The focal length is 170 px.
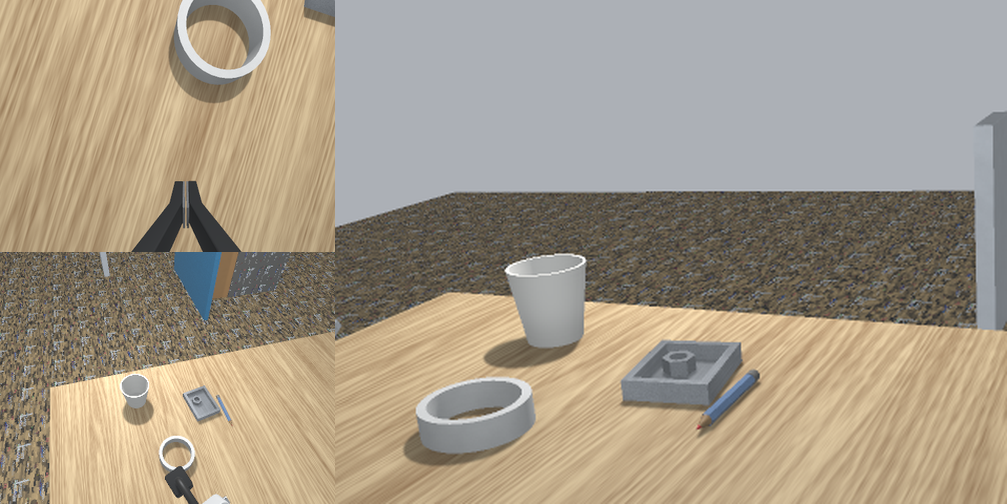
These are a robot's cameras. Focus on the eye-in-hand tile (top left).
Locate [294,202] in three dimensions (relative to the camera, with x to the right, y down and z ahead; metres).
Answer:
(0.153, 0.092, 0.182)

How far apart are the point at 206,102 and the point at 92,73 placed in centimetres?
11.5

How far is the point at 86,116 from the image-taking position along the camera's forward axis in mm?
165

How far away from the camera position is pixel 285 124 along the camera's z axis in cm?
18.2

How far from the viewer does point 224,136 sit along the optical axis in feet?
0.577

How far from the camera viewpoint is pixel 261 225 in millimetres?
179

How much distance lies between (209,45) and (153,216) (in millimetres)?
187

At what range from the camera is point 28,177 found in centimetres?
16.1

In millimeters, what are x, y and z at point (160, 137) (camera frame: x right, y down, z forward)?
(-6, 11, 170)

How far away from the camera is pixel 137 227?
0.551ft

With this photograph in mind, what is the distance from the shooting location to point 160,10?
172 mm

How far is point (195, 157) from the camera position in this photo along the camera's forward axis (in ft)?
0.568

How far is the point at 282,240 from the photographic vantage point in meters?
0.181

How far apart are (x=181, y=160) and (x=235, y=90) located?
96mm

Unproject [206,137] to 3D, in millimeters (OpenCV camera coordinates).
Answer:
(42, 13, 174)
